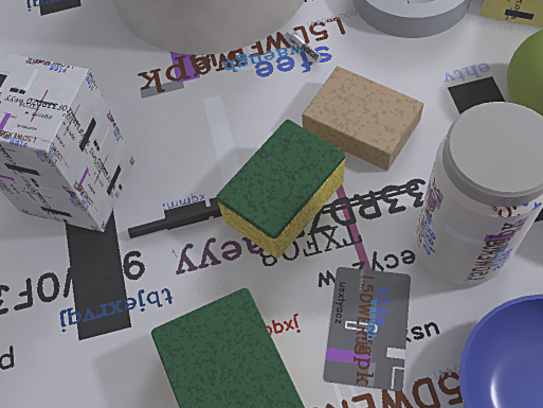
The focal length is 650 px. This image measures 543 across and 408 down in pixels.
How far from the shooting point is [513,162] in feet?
1.18

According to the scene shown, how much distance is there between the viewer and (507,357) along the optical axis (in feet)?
1.41

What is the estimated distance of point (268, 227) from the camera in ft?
1.48

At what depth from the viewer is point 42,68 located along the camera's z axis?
44.0 cm

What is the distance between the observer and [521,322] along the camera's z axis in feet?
1.41

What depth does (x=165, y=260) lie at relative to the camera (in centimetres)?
49.0

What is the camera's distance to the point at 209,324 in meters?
0.42

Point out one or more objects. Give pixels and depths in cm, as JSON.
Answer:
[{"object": "box", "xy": [362, 117], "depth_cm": 51.0}, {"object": "sponge", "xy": [282, 188], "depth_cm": 46.7}]

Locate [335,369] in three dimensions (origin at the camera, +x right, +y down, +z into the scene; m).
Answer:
(0.044, 0.114, 0.438)

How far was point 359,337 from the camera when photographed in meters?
0.45
